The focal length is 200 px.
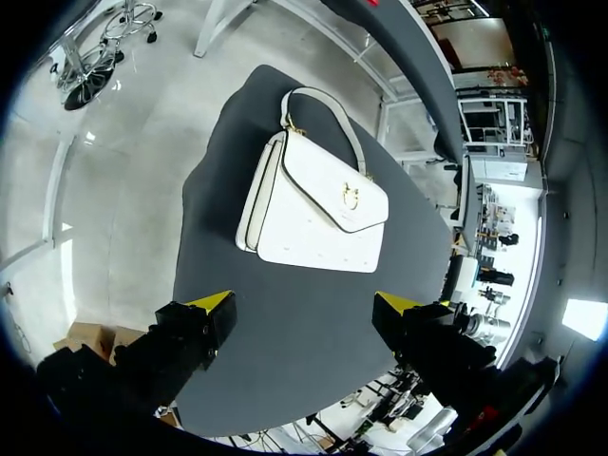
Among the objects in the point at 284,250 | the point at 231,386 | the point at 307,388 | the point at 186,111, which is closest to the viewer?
the point at 284,250

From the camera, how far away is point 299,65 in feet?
3.478

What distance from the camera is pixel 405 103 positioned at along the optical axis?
4.718ft

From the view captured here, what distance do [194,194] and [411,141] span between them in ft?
8.529

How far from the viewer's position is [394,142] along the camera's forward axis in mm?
1810

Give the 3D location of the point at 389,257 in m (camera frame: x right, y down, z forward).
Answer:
(0.197, 0.074, 0.431)

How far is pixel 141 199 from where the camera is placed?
697mm

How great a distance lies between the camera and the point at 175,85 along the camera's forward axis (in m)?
0.675

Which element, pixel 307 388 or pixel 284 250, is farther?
pixel 307 388

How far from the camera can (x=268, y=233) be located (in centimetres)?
17.3

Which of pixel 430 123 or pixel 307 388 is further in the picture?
pixel 430 123

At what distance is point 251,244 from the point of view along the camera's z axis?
179mm

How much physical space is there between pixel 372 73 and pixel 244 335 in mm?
1916

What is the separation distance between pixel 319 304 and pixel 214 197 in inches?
9.16

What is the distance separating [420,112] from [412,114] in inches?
13.26

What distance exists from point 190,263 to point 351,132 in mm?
291

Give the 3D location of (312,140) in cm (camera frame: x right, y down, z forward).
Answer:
(1.2, -12.1, 26.7)

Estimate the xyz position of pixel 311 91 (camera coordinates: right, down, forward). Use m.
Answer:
(0.011, -0.191, 0.240)

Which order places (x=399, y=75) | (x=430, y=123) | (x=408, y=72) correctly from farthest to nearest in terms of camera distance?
(x=430, y=123)
(x=399, y=75)
(x=408, y=72)

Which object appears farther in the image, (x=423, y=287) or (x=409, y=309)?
(x=423, y=287)

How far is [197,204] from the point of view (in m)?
0.194

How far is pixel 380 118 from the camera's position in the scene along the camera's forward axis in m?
1.624

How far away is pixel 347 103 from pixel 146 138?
140.0 centimetres
